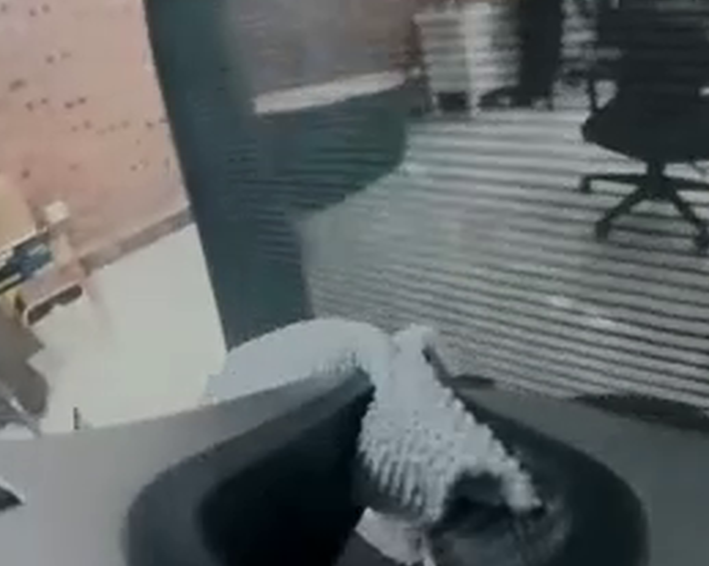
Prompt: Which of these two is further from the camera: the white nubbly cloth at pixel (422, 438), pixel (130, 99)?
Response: Pixel (130, 99).

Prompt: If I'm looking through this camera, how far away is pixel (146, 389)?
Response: 1.37 m.

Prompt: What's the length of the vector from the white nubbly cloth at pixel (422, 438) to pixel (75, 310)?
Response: 1.82 m.

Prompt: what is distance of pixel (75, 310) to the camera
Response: 1.53 m.

